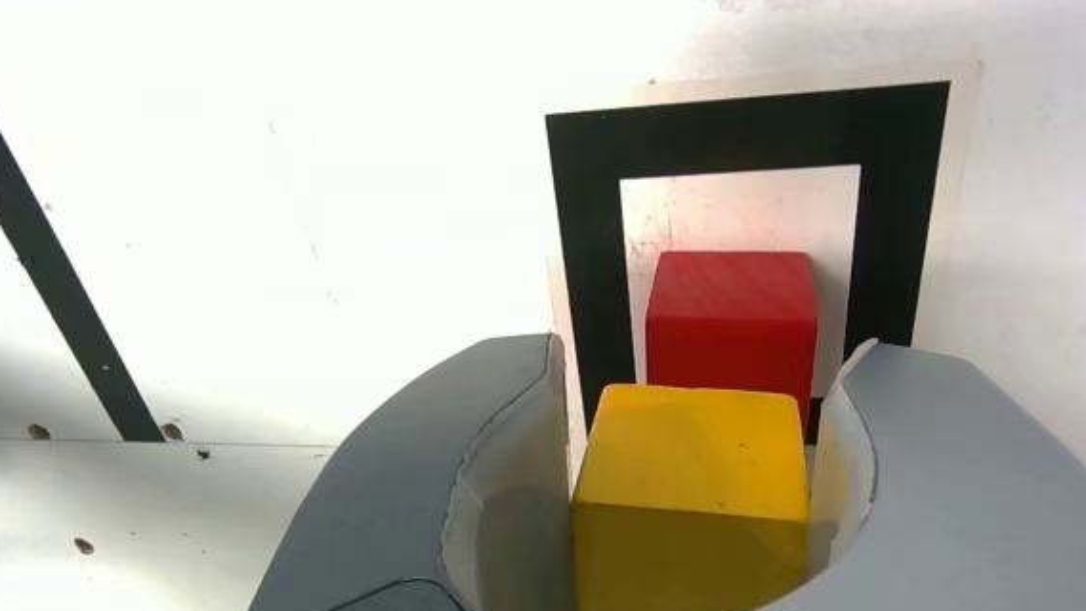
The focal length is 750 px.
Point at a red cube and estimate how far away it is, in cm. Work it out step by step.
Location: (731, 321)
Endpoints: (646, 341), (815, 341)
Apparent span = 815 - 646 = 169 px
True span ≈ 3.9 cm
Depth = focal length × true span / apparent span = 750 × 3.9 / 169 = 17.3 cm
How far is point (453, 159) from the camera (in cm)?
20.5
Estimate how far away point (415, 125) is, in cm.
20.2
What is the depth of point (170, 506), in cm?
31.3
